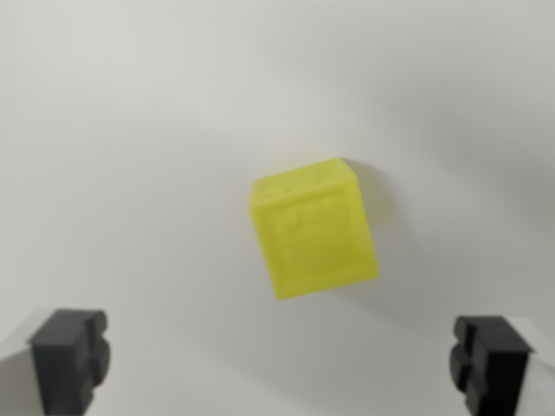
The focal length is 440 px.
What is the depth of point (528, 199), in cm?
25.9
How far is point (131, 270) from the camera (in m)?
0.28
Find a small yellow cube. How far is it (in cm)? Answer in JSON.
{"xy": [307, 210], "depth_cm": 21.3}
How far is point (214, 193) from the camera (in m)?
0.26
